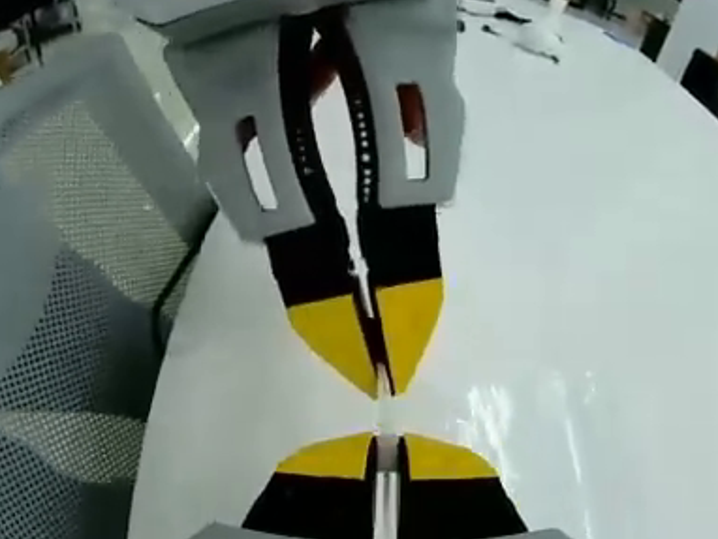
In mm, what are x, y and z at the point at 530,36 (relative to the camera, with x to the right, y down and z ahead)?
(358, -488, 672)

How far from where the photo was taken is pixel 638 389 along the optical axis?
228mm

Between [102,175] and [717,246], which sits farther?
[717,246]

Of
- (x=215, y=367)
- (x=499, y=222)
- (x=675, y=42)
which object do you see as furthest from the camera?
(x=675, y=42)

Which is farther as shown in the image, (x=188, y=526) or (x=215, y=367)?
(x=215, y=367)

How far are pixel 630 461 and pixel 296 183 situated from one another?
10.31 inches

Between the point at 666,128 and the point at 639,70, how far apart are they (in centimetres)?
48.2

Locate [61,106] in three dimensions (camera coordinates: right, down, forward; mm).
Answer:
(-190, -97, 182)

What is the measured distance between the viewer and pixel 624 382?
231 mm

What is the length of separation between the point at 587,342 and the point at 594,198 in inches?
7.58

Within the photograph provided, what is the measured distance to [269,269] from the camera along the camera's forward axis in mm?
263

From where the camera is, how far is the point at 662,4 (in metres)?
3.033

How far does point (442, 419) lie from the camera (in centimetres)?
21.1

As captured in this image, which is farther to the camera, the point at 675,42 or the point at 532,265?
the point at 675,42

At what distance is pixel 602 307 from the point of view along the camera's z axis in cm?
27.3

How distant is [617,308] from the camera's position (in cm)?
27.3

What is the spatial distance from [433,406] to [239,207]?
6.40 inches

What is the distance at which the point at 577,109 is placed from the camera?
20.26 inches

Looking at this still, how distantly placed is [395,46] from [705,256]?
0.470 metres

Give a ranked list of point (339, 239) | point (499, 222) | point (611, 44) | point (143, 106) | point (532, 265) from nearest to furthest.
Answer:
point (339, 239) < point (143, 106) < point (532, 265) < point (499, 222) < point (611, 44)

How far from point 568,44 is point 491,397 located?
1002mm

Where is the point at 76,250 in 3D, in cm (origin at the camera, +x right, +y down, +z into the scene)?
(-17.8, -0.8, 20.3)

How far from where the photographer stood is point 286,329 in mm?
237
